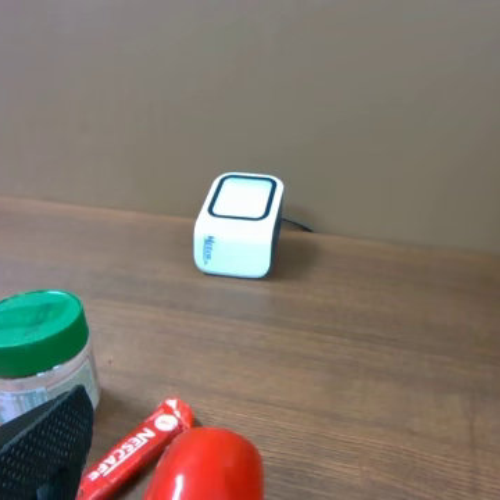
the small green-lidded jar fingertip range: 25cm
